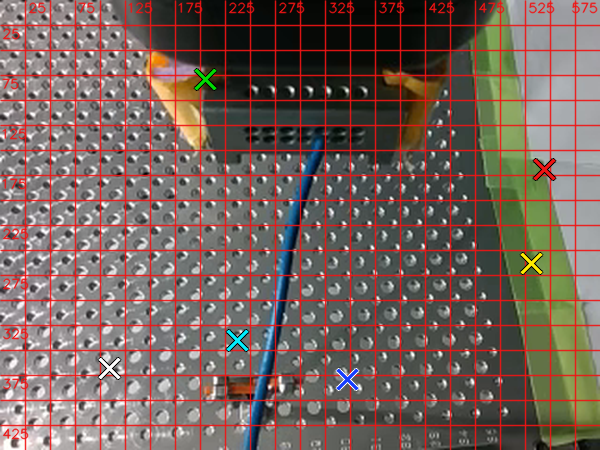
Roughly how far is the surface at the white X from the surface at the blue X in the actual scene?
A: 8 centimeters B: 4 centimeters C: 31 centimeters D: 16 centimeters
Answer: D
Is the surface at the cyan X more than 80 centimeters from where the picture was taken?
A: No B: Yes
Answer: A
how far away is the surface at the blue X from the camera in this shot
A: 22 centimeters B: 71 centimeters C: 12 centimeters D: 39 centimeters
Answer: D
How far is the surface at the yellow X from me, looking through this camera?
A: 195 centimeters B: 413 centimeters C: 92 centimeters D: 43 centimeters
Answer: D
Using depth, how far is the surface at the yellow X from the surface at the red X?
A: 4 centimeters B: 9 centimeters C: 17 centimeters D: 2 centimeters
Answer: B
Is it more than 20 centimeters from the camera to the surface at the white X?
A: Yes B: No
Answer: A
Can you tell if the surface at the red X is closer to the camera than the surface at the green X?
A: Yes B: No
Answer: B
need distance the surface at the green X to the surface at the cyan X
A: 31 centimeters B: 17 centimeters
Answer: A
